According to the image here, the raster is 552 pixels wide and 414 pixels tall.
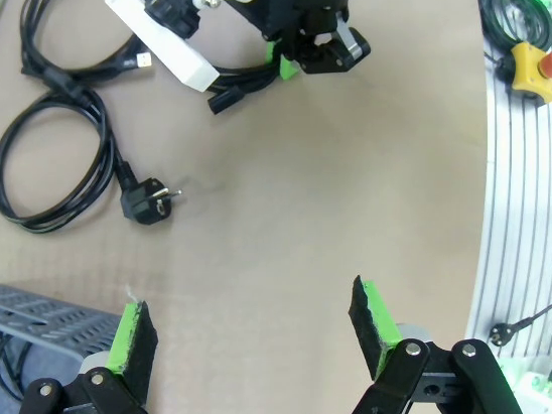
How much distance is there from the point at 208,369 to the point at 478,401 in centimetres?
28.6

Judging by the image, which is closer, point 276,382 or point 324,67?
point 324,67

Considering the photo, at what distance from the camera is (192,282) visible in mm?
318

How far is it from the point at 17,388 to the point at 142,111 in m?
0.336

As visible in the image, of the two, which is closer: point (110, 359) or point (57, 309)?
point (110, 359)

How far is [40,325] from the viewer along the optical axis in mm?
225

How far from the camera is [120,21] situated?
1.078 feet

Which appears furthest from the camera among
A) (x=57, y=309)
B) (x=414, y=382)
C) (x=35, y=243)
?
(x=35, y=243)

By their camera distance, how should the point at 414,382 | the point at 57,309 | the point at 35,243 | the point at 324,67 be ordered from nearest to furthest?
the point at 414,382
the point at 324,67
the point at 57,309
the point at 35,243

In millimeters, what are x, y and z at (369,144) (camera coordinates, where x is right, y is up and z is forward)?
(86, 57, 327)

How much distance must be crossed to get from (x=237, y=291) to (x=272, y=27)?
0.220 m

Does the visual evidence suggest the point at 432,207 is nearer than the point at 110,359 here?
No

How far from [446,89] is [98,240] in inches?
14.76

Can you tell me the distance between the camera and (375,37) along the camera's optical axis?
0.332 m

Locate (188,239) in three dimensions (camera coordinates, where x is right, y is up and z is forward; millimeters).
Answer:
(-78, -29, 320)

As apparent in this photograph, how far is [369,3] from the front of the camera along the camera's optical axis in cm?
33.4

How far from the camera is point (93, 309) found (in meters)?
0.314

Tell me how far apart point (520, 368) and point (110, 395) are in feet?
1.990

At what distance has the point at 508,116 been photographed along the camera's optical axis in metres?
0.480

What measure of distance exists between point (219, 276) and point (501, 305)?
42.8 cm

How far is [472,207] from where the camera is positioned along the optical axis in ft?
1.070

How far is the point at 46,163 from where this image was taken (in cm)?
32.1

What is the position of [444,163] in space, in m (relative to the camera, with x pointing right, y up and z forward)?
(0.164, 0.042, 0.328)
